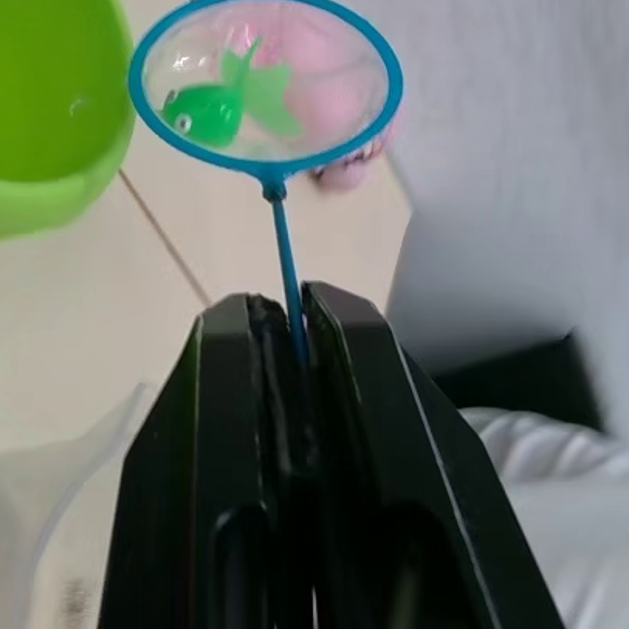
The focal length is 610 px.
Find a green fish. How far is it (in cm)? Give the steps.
Pixel: (206, 112)
Edges: (161, 110), (287, 85)
Size in the image = sqrt((287 - 161)^2 + (110 - 85)^2) = 128 px
Physical size: about 3.8 cm
Distance = focal length * physical size / size in the image = 610 * 3.8 / 128 = 18.1 cm
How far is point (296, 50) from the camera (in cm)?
18.3
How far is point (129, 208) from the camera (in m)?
0.346
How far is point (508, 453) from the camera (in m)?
0.666
